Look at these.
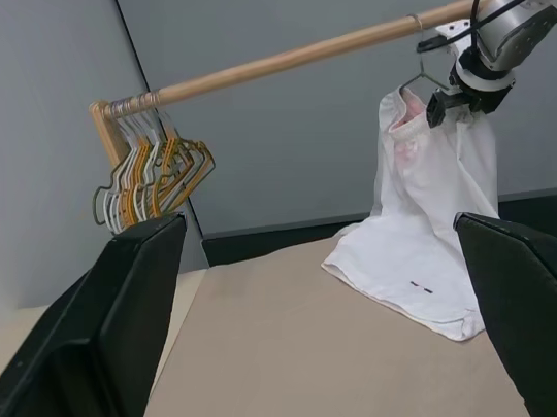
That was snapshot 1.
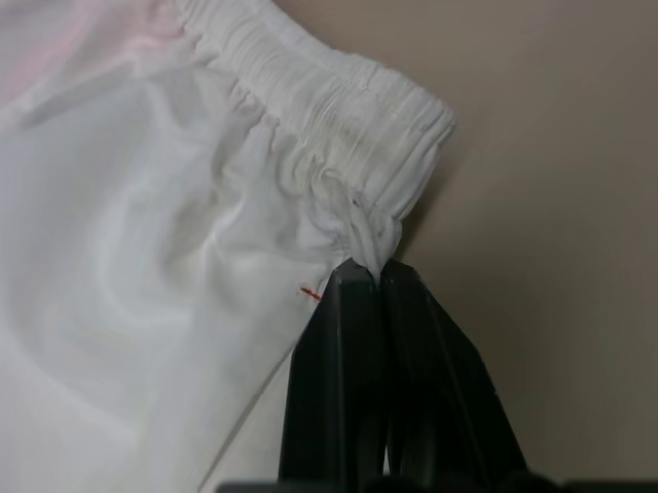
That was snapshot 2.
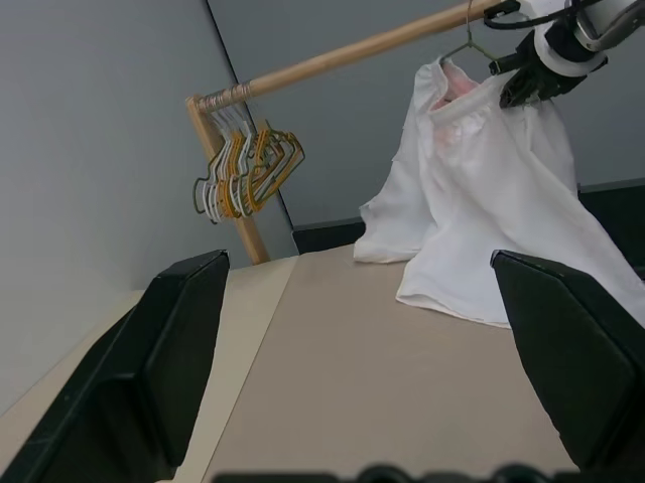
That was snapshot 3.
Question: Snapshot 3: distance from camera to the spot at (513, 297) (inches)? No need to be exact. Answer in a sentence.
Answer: Its depth is about 4 in.

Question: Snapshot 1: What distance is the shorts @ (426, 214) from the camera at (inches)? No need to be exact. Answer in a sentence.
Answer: That's 23 in.

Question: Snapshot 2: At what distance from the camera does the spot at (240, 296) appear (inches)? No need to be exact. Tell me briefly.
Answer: Looks like 4 in.

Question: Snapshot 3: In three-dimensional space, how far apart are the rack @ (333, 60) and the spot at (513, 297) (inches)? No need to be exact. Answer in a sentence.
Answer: The distance is about 24 in.

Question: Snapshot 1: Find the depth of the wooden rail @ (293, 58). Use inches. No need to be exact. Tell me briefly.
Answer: Close to 25 in.

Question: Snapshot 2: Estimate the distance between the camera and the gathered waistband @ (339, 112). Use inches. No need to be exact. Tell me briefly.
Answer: About 4 in.

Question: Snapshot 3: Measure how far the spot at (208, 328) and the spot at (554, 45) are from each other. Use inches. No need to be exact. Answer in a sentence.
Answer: That's roughly 18 in.

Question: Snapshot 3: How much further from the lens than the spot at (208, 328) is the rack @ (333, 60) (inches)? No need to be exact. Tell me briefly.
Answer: Just about 21 in.

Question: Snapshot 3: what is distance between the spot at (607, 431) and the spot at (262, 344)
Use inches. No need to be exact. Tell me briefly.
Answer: ~19 in

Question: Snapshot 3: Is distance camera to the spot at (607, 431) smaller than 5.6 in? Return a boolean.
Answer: True

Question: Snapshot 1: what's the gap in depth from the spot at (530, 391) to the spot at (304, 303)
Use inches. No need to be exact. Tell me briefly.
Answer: by 18 in

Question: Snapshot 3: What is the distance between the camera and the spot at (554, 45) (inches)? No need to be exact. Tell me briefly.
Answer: Close to 15 in.

